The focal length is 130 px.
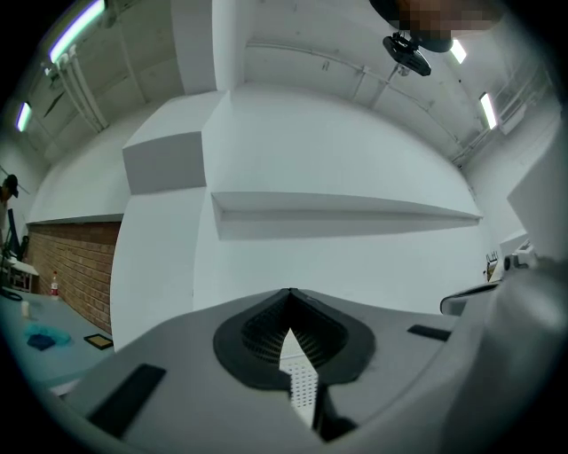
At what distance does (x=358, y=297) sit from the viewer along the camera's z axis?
55.8 centimetres

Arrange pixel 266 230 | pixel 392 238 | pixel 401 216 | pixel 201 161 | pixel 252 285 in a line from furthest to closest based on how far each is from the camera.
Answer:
pixel 401 216, pixel 392 238, pixel 266 230, pixel 252 285, pixel 201 161

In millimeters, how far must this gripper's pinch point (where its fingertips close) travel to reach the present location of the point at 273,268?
469

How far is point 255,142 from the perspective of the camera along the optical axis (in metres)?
0.604

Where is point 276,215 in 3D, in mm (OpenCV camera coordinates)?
(-48, -44, 649)

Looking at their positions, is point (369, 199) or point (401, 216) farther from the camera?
point (401, 216)

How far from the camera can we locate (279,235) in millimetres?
615

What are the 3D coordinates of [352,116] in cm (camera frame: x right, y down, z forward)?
(62.1, -101.6, 97.6)

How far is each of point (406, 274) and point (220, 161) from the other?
1.196 m

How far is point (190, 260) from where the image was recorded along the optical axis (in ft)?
1.118

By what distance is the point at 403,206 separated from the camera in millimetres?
693

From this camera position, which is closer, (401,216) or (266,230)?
(266,230)

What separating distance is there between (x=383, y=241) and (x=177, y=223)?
1.009 meters

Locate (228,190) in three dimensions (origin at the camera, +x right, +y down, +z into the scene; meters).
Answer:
(-0.220, -0.133, 0.480)

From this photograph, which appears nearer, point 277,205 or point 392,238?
point 277,205

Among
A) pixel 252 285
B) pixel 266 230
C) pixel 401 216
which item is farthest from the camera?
pixel 401 216

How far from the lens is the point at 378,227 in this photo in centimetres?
73.2

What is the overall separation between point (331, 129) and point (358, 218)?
620 millimetres

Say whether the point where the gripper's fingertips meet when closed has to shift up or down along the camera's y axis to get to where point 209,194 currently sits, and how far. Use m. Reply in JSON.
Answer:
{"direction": "up", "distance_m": 0.168}

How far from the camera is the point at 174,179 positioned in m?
0.405

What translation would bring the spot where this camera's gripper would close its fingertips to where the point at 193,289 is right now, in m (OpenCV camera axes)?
(-0.269, 0.128, 0.201)

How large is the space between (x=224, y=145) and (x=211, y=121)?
152 mm

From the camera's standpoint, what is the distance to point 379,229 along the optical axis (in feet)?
2.389

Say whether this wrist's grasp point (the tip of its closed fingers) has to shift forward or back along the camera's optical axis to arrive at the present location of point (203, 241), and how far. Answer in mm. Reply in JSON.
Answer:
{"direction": "forward", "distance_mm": 300}

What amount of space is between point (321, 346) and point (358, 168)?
79.0 centimetres

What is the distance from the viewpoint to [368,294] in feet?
1.866

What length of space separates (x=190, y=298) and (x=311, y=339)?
387 mm
